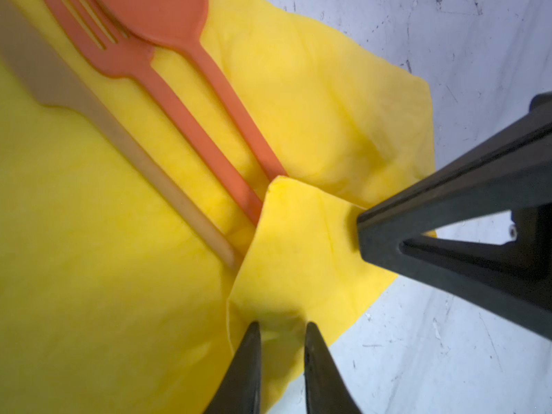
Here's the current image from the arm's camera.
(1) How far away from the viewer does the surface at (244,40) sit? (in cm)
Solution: That's 10.4 cm.
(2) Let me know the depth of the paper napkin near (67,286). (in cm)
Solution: The camera is 7.9 cm from the paper napkin near (67,286).
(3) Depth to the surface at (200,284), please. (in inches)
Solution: I'd say 3.7 in.
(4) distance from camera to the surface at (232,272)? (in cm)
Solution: The surface at (232,272) sits about 9.8 cm away.
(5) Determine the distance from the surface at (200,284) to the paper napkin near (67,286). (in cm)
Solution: About 4.1 cm apart.
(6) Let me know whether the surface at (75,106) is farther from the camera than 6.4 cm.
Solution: Yep.
